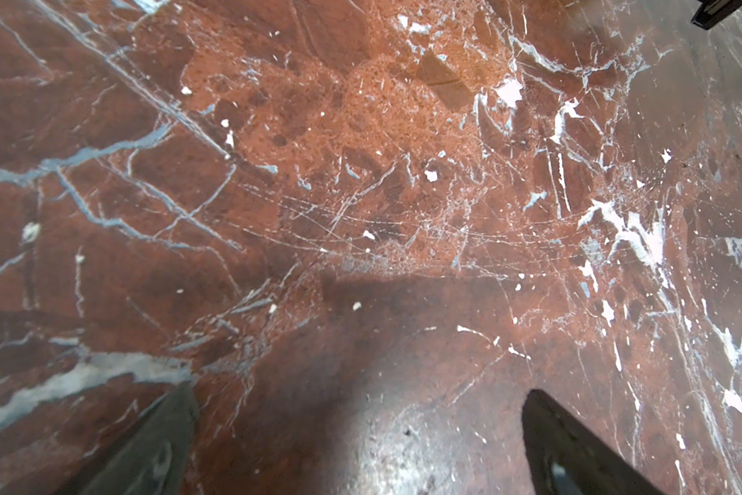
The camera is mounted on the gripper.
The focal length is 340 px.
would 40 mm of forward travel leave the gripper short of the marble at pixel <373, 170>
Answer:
yep
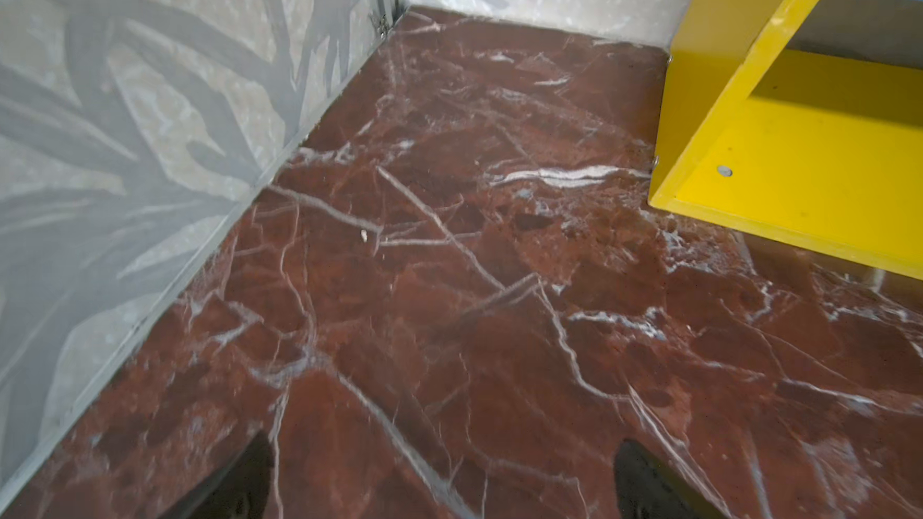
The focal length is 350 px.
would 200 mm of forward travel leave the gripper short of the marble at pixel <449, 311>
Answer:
nope
